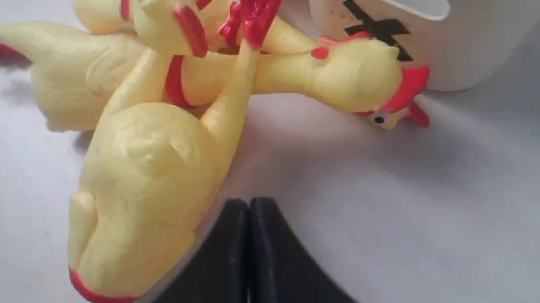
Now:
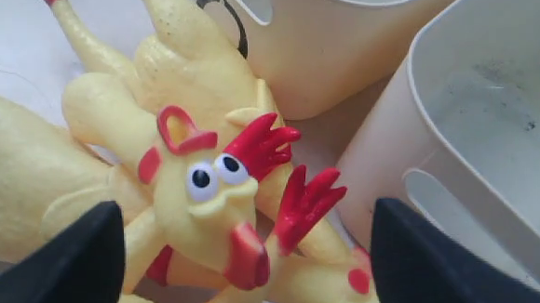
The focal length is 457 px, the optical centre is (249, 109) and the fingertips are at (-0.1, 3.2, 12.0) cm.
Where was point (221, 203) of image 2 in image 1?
out of view
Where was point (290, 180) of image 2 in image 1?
out of view
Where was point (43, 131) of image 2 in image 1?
[67, 30]
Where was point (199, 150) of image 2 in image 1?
out of view
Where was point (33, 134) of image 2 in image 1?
[60, 32]
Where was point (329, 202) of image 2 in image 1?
[274, 2]
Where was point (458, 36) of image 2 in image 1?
out of view
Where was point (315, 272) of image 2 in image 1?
[286, 59]
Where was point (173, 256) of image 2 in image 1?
[182, 74]
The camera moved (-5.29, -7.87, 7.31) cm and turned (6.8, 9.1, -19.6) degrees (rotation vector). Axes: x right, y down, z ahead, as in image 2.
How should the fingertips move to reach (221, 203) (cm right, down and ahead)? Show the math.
Same point in image 1: out of view, so can't triangulate
Estimated depth ~ 14.9 cm
Right of the camera = (x - centre x) * depth / focal length = (221 - 249) * 14.9 / 457 = -0.9 cm
Down from the camera = (y - centre y) * depth / focal length = (203 - 109) * 14.9 / 457 = 3.1 cm
From the fingertips = (right, down, depth) - fingertips = (-0.9, 3.1, 14.9) - (-0.1, 3.2, 12.0) = (-0.8, -0.1, 2.9) cm
Is that point where the fingertips would close? no
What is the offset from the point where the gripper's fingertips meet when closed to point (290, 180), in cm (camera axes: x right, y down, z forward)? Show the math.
Same point in image 1: out of view, so can't triangulate
Estimated depth ~ 22.7 cm
Right of the camera = (x - centre x) * depth / focal length = (290 - 249) * 22.7 / 457 = 2.0 cm
Down from the camera = (y - centre y) * depth / focal length = (180 - 109) * 22.7 / 457 = 3.5 cm
From the fingertips = (right, down, depth) - fingertips = (2.0, 3.5, 22.7) - (-0.1, 3.2, 12.0) = (2.1, 0.3, 10.7) cm
Is that point where the fingertips would close? no
